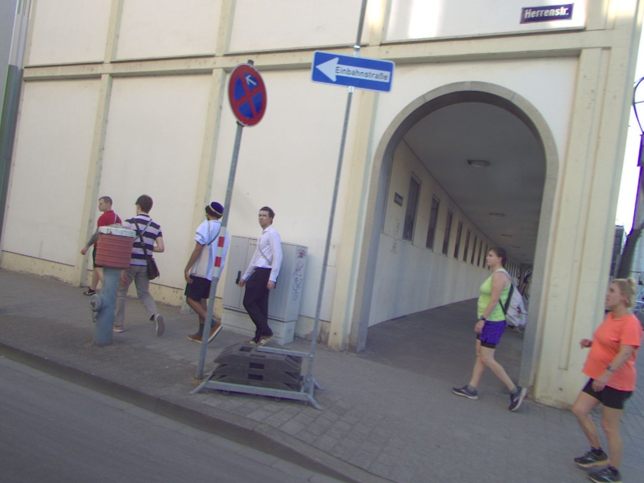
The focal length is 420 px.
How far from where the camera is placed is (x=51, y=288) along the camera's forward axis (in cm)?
816

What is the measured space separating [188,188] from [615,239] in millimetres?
6431

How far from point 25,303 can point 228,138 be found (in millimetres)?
4059

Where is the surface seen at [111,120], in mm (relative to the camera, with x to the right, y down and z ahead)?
(-4120, -2263, 8474)

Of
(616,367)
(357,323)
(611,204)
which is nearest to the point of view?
(616,367)

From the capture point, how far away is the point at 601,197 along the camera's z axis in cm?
483

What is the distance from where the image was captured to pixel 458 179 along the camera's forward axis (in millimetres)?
11542

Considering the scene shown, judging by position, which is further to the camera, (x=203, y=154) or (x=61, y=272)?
(x=61, y=272)

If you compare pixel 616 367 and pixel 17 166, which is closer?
pixel 616 367

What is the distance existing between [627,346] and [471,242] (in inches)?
717

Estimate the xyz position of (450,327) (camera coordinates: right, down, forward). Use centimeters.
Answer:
(310, 199, 1003)

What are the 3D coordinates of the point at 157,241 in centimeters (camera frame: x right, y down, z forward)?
(-221, 0, 574)

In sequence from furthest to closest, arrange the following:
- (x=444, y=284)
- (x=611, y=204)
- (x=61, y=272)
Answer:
(x=444, y=284)
(x=61, y=272)
(x=611, y=204)

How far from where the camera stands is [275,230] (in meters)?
5.73

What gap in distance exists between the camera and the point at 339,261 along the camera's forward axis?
6.24 m

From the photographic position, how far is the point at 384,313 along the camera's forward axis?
357 inches

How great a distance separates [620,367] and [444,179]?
917 cm

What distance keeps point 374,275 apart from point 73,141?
692cm

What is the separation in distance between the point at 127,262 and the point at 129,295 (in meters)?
0.82

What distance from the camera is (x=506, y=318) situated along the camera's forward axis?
4612mm

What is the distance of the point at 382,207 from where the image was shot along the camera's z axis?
6.29 metres

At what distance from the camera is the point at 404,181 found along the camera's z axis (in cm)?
918
